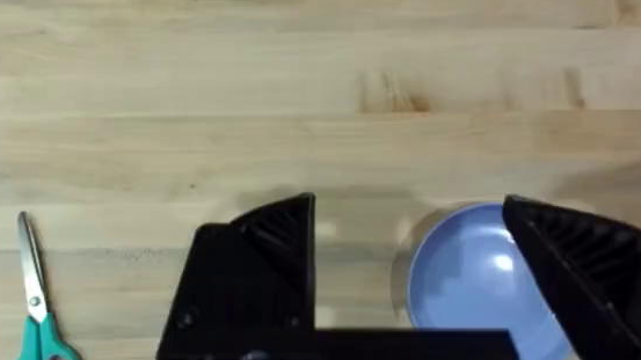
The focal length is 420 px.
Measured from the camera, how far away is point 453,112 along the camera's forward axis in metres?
0.446

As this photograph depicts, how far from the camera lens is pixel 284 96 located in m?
0.444

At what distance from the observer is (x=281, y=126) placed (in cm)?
44.0

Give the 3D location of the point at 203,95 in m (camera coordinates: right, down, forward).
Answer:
(-0.123, -0.089, 0.443)

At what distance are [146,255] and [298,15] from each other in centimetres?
29.8

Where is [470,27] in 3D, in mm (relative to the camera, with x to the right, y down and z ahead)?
(160, -164, 456)

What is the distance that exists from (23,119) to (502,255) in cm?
51.5

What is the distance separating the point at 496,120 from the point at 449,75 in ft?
0.225

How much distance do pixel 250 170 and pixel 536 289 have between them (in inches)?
12.31

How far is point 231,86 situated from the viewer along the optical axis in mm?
444

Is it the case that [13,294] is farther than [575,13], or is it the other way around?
[575,13]

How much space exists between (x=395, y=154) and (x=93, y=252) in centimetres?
32.7

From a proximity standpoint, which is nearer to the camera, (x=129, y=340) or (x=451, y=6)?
(x=129, y=340)

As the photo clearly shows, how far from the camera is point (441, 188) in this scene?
0.438 meters

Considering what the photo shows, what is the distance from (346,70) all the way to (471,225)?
0.674ft

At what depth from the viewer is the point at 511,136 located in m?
0.444

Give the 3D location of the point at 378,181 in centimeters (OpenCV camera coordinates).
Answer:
(6.0, 0.1, 43.7)

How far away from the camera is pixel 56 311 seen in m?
0.422

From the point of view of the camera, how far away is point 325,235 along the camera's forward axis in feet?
1.416

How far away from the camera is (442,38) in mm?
454
